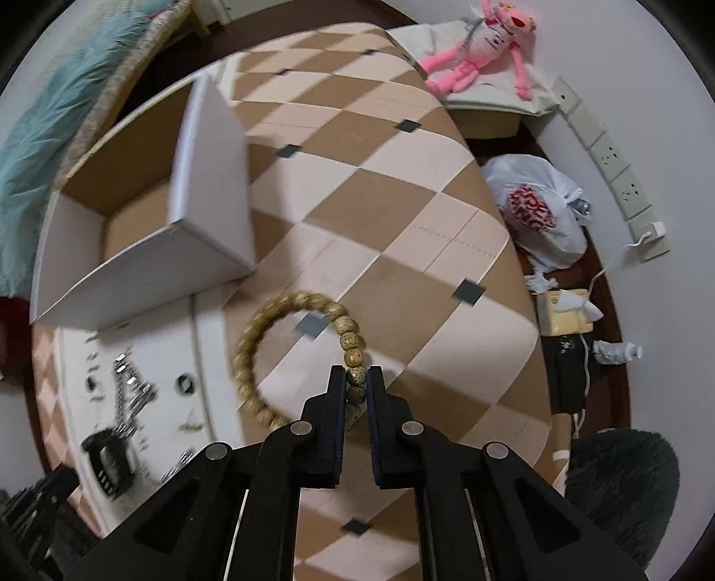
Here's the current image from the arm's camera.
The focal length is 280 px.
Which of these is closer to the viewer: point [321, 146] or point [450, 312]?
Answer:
Point [450, 312].
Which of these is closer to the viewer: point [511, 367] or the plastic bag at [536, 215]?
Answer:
Point [511, 367].
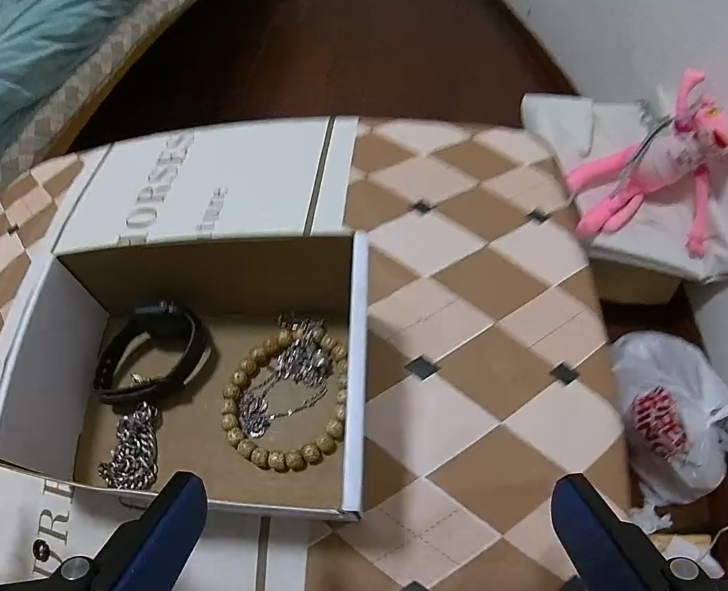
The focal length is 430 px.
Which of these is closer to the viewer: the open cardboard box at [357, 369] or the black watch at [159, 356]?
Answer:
The open cardboard box.
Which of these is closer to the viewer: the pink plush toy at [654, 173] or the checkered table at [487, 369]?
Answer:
The checkered table.
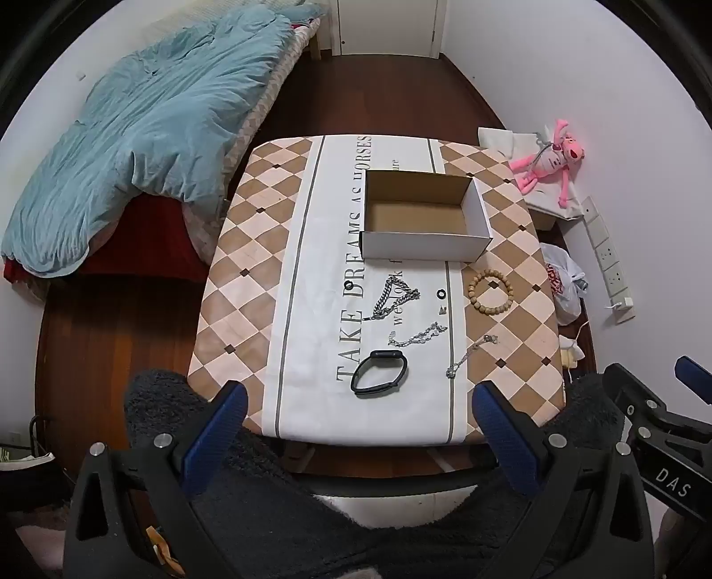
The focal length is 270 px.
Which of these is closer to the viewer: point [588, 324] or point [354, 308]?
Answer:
Point [354, 308].
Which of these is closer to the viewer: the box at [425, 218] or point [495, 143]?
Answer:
The box at [425, 218].
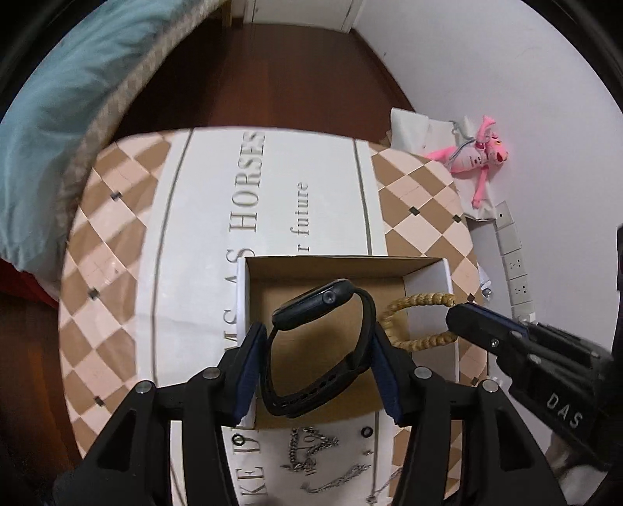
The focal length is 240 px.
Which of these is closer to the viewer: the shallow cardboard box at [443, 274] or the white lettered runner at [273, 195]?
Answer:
The shallow cardboard box.
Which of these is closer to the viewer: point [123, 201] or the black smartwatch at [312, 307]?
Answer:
The black smartwatch at [312, 307].
